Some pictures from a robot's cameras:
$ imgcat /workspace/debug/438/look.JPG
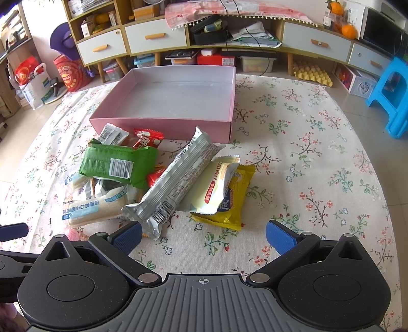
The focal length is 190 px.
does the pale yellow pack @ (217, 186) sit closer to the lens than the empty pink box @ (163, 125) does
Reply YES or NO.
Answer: YES
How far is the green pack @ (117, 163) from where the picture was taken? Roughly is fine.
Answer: Roughly 21cm
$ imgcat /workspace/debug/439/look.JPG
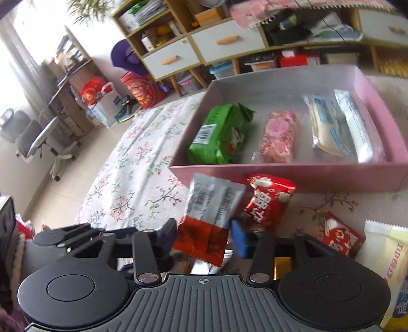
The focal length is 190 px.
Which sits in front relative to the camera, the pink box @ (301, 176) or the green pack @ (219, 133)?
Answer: The pink box
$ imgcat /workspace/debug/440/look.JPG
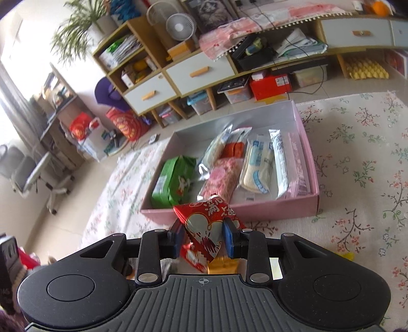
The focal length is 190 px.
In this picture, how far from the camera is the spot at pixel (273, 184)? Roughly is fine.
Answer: Roughly 24cm
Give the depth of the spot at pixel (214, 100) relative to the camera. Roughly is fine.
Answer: Roughly 111cm
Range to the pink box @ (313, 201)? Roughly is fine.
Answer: Roughly 17cm
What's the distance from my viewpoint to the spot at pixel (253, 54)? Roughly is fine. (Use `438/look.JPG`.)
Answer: Roughly 91cm
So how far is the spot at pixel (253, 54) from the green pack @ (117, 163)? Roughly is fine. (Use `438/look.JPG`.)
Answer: Roughly 105cm
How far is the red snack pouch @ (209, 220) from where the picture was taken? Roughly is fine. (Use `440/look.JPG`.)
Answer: Roughly 13cm
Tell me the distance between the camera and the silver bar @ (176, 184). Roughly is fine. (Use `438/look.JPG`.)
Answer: Roughly 20cm
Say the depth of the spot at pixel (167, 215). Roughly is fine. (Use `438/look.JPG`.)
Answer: Roughly 19cm
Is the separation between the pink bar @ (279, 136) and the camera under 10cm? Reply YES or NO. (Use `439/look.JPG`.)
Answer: NO
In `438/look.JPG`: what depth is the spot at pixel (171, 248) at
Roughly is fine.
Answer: Roughly 21cm
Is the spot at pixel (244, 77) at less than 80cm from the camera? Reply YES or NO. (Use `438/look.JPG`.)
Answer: YES
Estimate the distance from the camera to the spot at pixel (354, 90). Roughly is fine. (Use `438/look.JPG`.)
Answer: Roughly 88cm
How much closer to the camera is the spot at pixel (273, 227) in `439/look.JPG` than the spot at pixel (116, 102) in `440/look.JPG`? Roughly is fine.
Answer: 110cm
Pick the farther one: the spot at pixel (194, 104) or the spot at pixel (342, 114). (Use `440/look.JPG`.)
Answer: The spot at pixel (194, 104)
